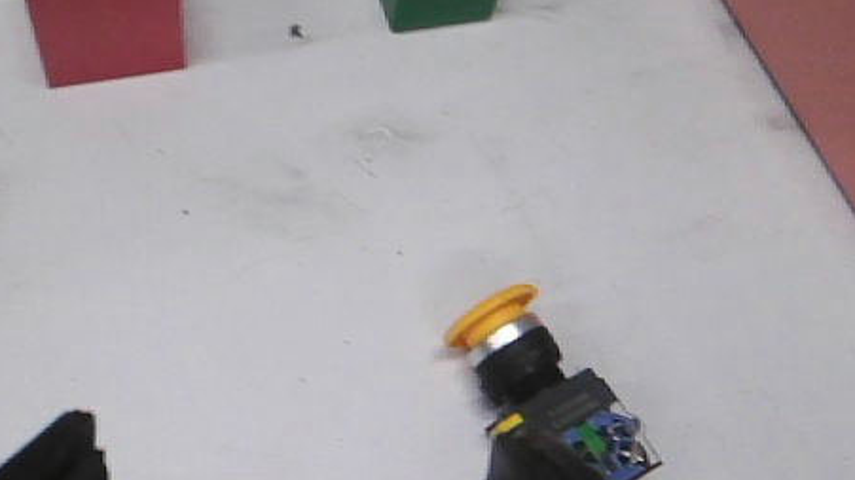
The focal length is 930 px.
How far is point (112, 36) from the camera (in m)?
0.38
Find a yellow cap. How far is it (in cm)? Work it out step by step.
Pixel: (509, 304)
Edges: (447, 344), (535, 287)
Size in pixels = sqrt((535 - 447)^2 + (344 - 287)^2) = 105 px
Physical size ≈ 3.7 cm
Distance = focal length * physical size / size in pixels = 930 * 3.7 / 105 = 32.8 cm
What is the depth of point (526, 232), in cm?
37.8
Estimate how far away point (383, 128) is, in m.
0.40
